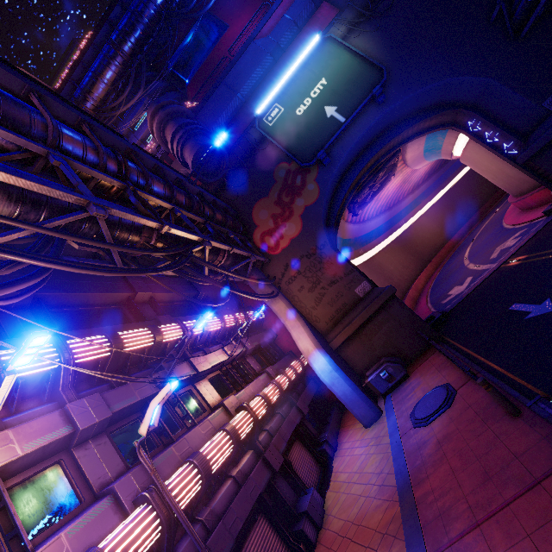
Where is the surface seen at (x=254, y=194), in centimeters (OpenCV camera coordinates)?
(-162, -601, 2036)

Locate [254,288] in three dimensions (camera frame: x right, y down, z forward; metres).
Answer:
(-1.39, 0.82, 18.14)

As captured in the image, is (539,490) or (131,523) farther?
(131,523)

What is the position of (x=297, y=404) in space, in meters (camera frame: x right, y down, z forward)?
(1.20, 7.06, 15.11)

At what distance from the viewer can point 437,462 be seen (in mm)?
7668

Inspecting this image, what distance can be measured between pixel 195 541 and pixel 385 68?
23.3 metres

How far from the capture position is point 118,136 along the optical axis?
438 inches

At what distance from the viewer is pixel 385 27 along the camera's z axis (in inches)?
712

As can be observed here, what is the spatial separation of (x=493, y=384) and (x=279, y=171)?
1700cm

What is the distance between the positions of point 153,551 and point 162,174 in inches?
498

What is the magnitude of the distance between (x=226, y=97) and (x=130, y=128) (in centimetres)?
2153

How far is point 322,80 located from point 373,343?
17565 mm

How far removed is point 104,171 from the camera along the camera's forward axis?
9359 mm

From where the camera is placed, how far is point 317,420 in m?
16.9

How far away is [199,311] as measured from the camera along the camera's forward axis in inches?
661

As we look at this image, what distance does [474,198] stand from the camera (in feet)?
168

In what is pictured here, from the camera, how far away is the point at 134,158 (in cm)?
1112

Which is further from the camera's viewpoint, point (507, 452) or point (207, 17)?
point (207, 17)

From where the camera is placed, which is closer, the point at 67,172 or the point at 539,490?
the point at 539,490

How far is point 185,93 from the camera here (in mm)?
37312

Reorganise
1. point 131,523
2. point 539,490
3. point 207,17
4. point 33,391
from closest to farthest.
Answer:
point 539,490 < point 131,523 < point 33,391 < point 207,17

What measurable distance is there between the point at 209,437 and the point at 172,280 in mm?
9390

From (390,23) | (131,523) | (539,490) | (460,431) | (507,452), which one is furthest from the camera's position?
(390,23)
